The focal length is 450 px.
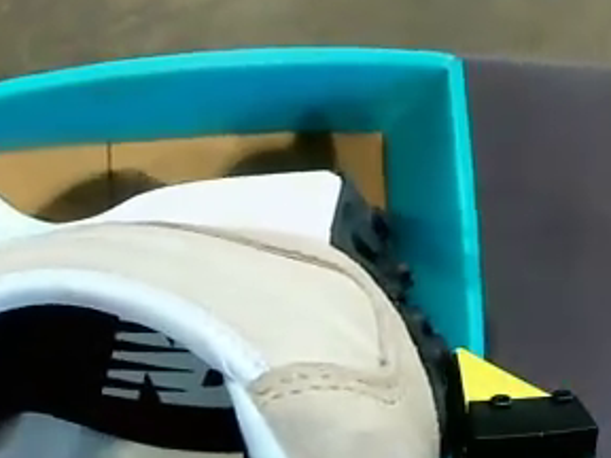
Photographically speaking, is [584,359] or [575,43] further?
[575,43]

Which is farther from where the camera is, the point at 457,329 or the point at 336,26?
the point at 336,26

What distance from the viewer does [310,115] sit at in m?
0.278

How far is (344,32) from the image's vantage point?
1072mm

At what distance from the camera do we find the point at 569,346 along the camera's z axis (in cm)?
37.1

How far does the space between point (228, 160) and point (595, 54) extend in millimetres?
1359

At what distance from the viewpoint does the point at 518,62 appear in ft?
1.132

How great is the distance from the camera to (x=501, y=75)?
1.128ft

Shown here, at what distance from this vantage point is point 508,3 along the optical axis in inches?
43.24

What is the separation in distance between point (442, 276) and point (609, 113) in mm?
286

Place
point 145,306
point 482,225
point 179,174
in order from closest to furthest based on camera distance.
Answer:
point 145,306
point 179,174
point 482,225

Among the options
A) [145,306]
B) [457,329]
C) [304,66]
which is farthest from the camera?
[457,329]

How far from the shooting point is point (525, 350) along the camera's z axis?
1.204ft

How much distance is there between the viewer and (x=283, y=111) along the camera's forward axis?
26.4cm

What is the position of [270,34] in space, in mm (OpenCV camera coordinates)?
(-107, -482, 1060)

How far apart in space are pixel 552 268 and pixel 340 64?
29.3 cm

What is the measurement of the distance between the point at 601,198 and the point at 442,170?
0.256 meters

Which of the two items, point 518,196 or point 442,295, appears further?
point 518,196

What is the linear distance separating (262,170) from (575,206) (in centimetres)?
28.4

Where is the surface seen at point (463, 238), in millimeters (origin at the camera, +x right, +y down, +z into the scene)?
(75, 5, 203)

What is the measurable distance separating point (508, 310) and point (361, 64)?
273mm

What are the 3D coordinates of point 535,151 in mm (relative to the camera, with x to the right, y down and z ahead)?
(201, -68, 352)

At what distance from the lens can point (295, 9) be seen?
1.059 metres
